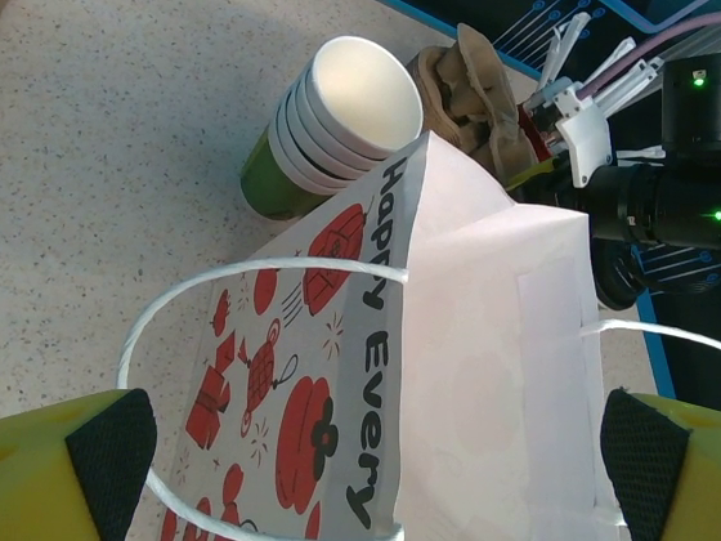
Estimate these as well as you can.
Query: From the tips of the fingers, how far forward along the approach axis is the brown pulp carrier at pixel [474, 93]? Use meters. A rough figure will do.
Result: 0.42 m.
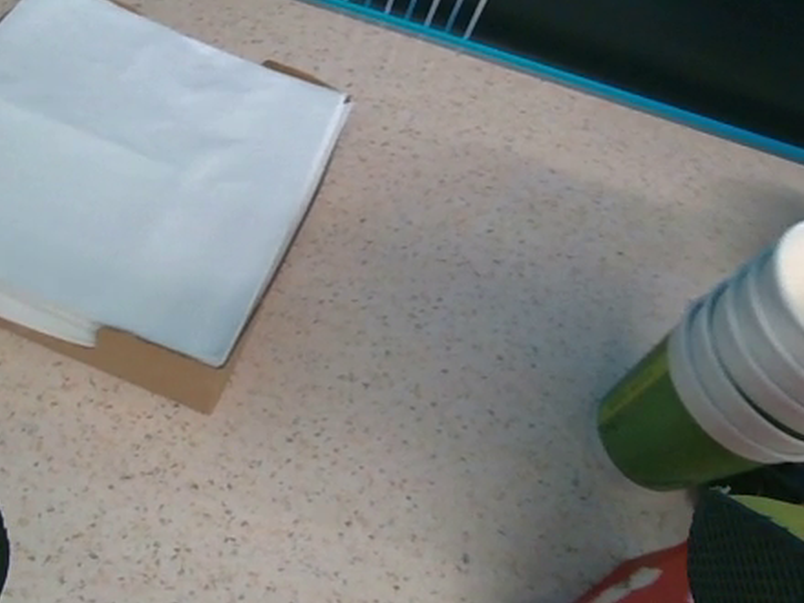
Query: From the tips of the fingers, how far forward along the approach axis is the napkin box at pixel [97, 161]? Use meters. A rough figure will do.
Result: 0.29 m.
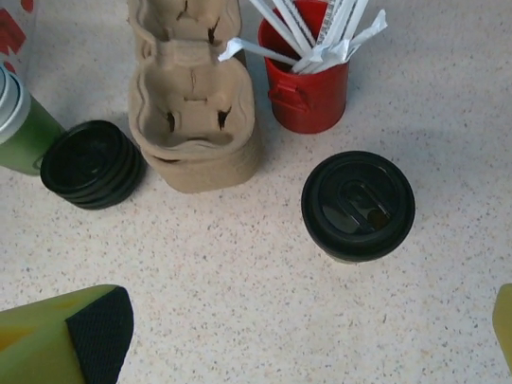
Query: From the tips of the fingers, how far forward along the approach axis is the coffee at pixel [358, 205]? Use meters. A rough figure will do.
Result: 0.17 m.
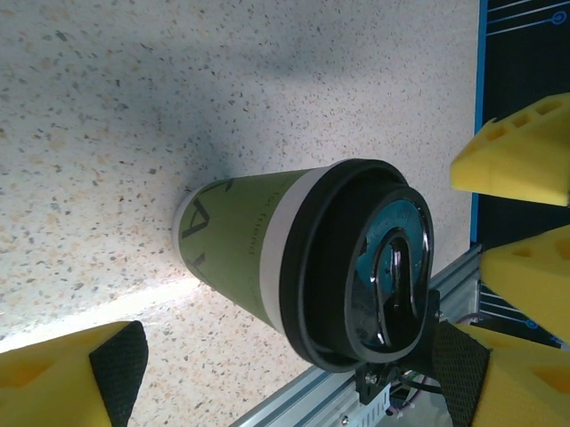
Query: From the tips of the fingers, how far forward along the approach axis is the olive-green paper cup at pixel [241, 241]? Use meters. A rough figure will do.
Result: 0.05 m.
